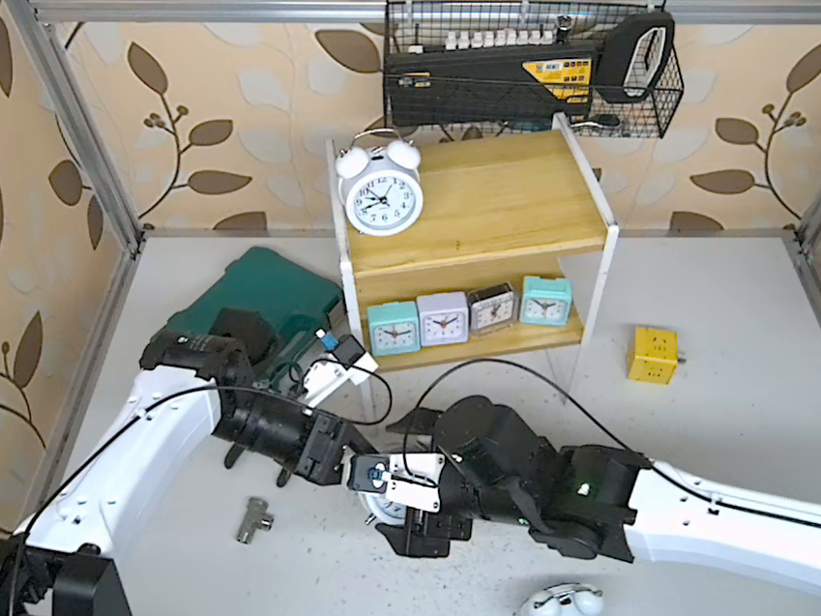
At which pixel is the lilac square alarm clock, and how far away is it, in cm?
(444, 317), 86.1 cm
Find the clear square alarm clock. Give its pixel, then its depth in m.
(490, 309), 0.875 m
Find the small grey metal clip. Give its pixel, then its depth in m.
(256, 515), 0.899 m
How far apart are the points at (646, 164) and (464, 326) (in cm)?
49.4
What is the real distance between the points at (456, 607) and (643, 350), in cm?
43.6
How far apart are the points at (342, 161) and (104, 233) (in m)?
0.67
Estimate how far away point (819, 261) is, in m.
1.26
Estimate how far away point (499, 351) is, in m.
0.89
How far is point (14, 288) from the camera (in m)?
0.95
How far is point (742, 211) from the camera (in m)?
1.23
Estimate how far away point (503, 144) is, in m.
0.88
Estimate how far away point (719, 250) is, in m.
1.24
